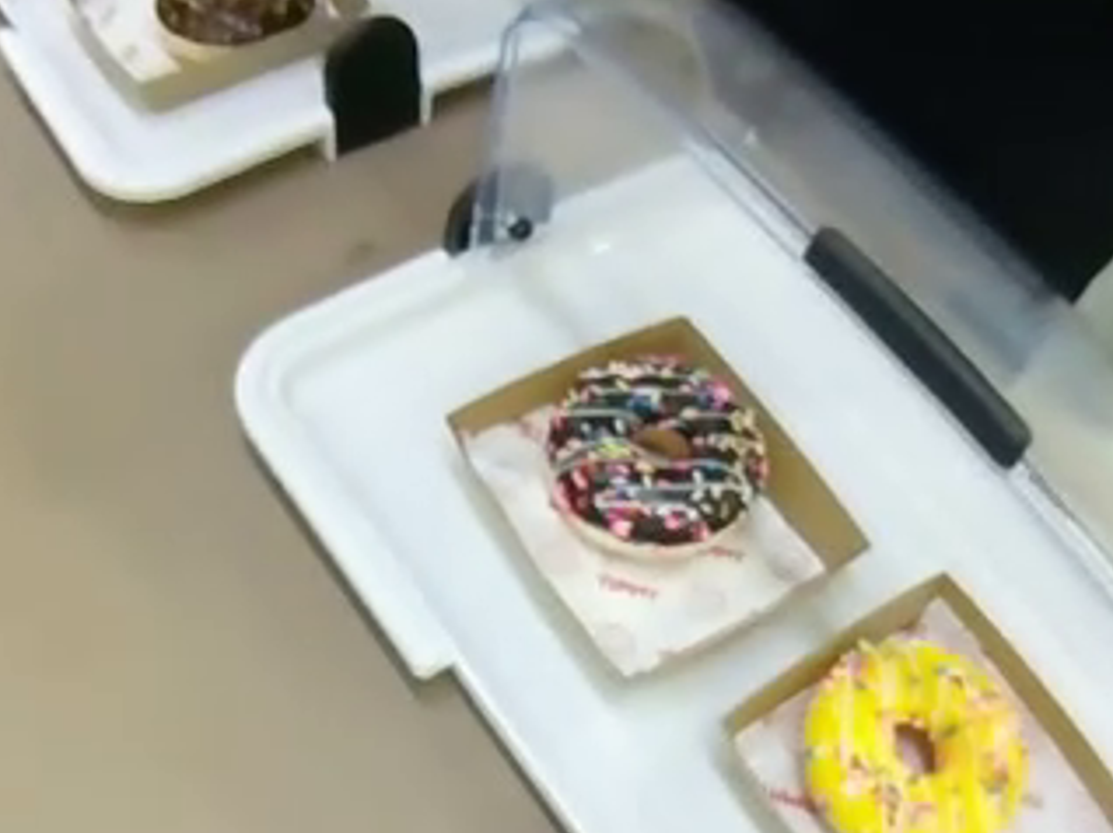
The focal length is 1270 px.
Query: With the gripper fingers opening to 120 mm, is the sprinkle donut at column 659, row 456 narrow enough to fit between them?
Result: Yes.
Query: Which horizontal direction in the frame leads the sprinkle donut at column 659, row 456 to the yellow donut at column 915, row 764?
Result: Right.
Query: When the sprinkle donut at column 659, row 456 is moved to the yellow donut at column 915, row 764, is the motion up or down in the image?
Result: Down.
